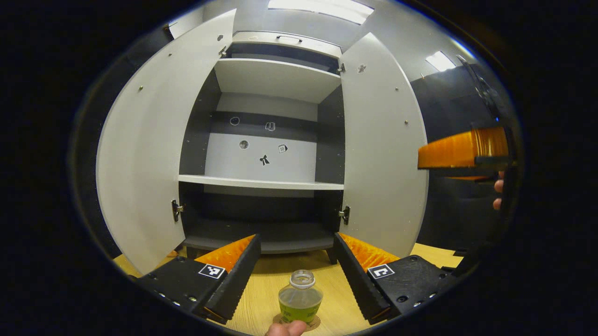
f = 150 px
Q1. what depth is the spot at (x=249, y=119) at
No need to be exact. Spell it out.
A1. Fifty-eight centimetres

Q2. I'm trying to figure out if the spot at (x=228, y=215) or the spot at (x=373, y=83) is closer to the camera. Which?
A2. The spot at (x=373, y=83)

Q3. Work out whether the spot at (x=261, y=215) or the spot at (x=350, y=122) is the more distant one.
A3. The spot at (x=261, y=215)

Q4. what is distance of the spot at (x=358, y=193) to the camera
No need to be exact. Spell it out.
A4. Thirty-seven centimetres

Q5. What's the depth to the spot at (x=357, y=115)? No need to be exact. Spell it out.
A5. Thirty-eight centimetres

